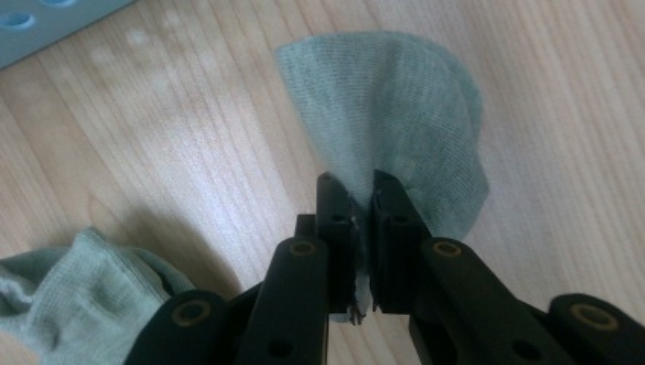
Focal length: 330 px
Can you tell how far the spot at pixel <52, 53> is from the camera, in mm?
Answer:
119 mm
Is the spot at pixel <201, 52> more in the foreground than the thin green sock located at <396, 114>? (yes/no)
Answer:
no
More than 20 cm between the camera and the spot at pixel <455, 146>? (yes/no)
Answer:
no
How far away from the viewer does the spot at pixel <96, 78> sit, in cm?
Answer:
12.1 cm
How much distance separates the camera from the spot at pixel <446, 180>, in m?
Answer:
0.087 m
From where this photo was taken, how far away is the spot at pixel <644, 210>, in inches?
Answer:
5.2 in
